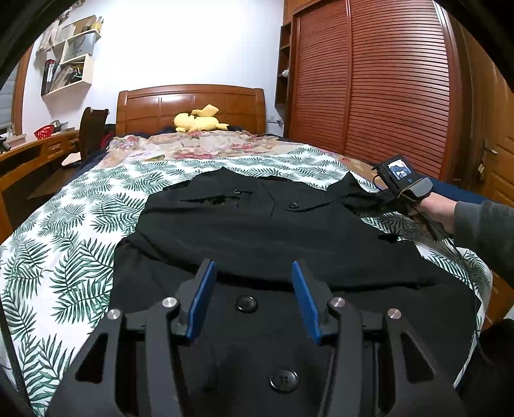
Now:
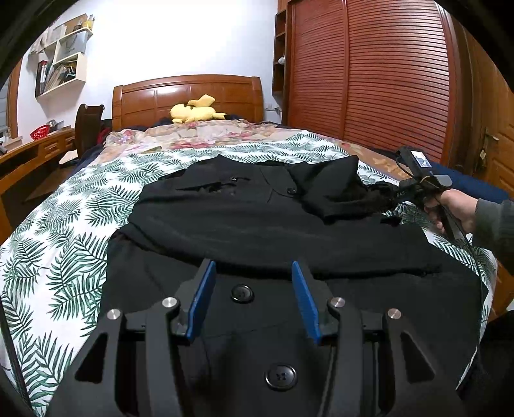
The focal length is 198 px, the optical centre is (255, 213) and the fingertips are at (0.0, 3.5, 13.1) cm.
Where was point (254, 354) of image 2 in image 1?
[258, 359]
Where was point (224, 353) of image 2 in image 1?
[229, 360]
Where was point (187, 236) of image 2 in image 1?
[193, 247]
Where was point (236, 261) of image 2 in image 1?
[240, 272]
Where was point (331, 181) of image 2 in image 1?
[331, 196]
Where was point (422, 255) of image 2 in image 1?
[417, 269]
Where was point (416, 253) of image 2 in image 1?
[411, 267]
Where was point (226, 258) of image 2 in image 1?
[231, 269]
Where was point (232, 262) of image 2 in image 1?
[236, 273]
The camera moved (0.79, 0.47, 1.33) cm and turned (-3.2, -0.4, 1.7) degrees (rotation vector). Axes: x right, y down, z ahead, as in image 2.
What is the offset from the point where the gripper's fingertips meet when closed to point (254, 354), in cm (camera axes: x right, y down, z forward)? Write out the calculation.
In image 1: (258, 359)
Lens distortion: too large to triangulate
Depth ≈ 12.4 cm
Right of the camera ≈ -0.1 cm
Down from the camera ≈ 10.8 cm
Offset = (right, down, depth) − fingertips = (-0.1, 10.8, 12.4) − (0.0, 3.5, 13.1) = (-0.1, 7.3, -0.7) cm
Between the fingers? no
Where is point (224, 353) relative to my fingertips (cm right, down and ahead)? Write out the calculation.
In image 1: (229, 360)
Lens distortion: too large to triangulate
Depth ≈ 12.3 cm
Right of the camera ≈ -2.4 cm
Down from the camera ≈ 10.8 cm
Offset = (right, down, depth) − fingertips = (-2.4, 10.8, 12.3) − (0.0, 3.5, 13.1) = (-2.4, 7.3, -0.8) cm
Between the fingers? no
